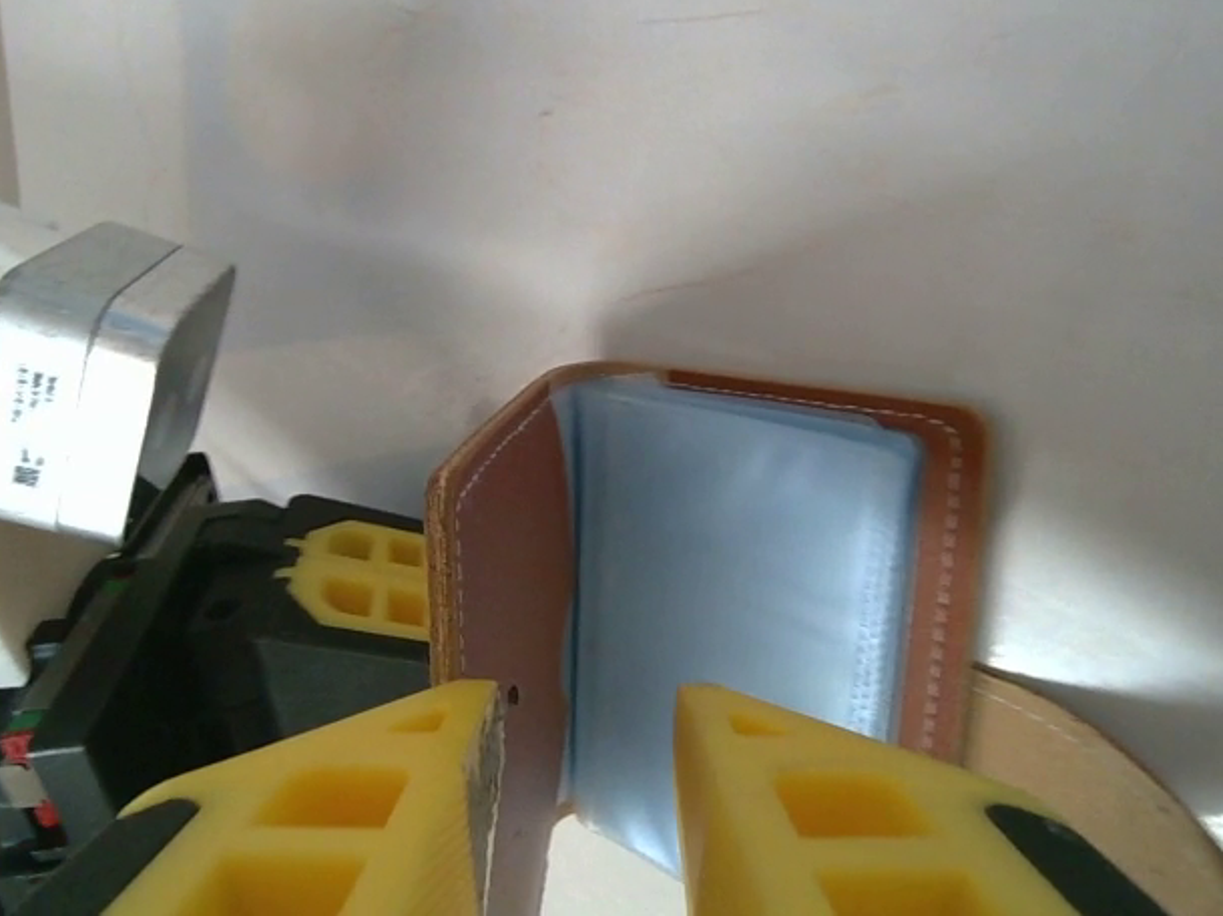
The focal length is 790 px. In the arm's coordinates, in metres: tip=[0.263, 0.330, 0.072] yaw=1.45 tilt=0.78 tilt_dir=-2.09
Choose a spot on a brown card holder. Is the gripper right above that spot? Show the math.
Brown card holder: at (503, 559)
Going straight down, the gripper lands at: (794, 595)
Offset right in the picture ≈ -0.040 m
Offset up in the picture ≈ 0.003 m
Picture right, in the arm's axes = (cos(yaw), sin(yaw)) = (cos(1.45), sin(1.45)) = (0.121, 0.993)
Picture up, in the arm's axes = (-sin(yaw), cos(yaw)) = (-0.993, 0.121)
Move = offset right × picture right + offset up × picture up = -0.040 × (0.121, 0.993) + 0.003 × (-0.993, 0.121) = (-0.008, -0.039) m
New position = tip + move = (0.263, 0.330) + (-0.008, -0.039) = (0.255, 0.291) m
Distance to move = √((-0.008)² + (-0.039)²) = 0.040 m
Lined up (within 0.02 m)? 0.040 ≥ 0.02, so no
